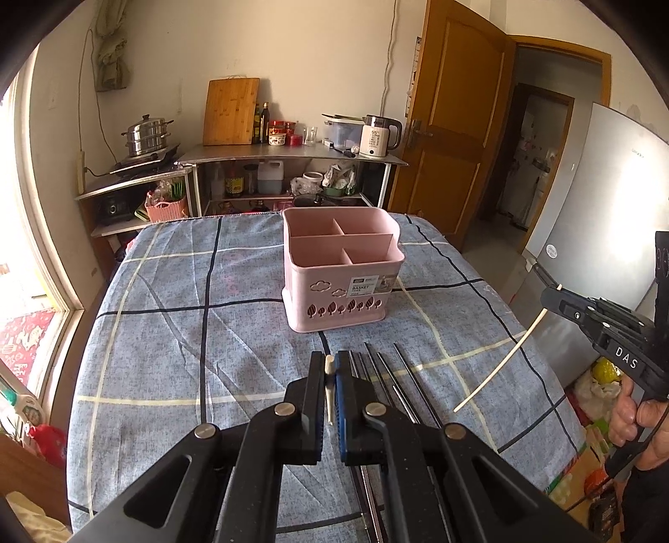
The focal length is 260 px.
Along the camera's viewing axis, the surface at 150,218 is 107cm out.
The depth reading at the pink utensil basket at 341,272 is 30cm.
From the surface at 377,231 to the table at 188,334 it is 31cm.
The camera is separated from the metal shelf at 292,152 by 118cm.
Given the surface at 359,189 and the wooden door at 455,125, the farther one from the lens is the surface at 359,189.
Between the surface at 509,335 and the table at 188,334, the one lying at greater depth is the surface at 509,335.
